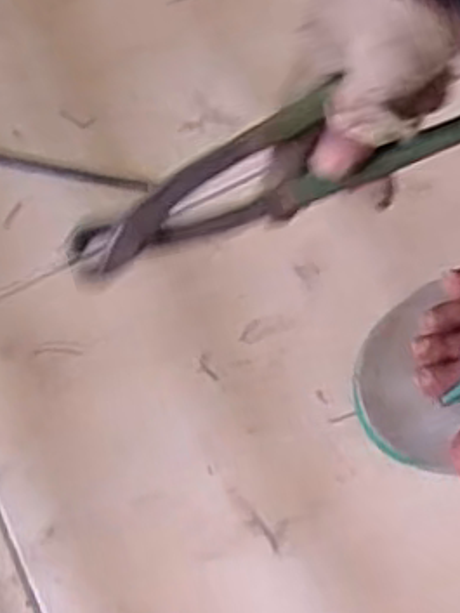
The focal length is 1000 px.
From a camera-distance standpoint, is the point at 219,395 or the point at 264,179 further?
the point at 219,395

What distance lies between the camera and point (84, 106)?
65.6cm

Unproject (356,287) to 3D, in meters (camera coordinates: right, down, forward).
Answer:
(0.075, -0.012, 0.591)

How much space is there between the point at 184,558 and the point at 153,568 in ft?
0.054

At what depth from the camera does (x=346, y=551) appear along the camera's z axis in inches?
20.58

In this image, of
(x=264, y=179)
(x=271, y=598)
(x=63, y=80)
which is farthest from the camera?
(x=63, y=80)

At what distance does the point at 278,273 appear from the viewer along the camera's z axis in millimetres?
595

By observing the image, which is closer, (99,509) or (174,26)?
(99,509)

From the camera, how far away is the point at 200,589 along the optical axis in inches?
20.28

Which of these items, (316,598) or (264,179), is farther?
(316,598)

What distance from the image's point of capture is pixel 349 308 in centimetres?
58.7

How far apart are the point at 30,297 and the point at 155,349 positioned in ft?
0.278

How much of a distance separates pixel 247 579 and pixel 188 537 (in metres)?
0.037

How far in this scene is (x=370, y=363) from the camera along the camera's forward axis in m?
0.556

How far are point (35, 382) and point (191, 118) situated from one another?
0.676 feet

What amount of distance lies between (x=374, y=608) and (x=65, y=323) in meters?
0.229

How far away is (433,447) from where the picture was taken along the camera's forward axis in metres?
0.535

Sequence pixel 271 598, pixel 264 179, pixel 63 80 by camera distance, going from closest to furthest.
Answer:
pixel 264 179 → pixel 271 598 → pixel 63 80

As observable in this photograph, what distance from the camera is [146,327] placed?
57.9cm

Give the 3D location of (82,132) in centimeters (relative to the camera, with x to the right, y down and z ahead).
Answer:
(-9.8, -11.5, 65.2)

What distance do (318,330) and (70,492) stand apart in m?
0.165

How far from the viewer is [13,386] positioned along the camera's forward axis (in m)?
0.574

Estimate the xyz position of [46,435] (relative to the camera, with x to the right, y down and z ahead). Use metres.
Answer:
(-0.101, 0.070, 0.560)
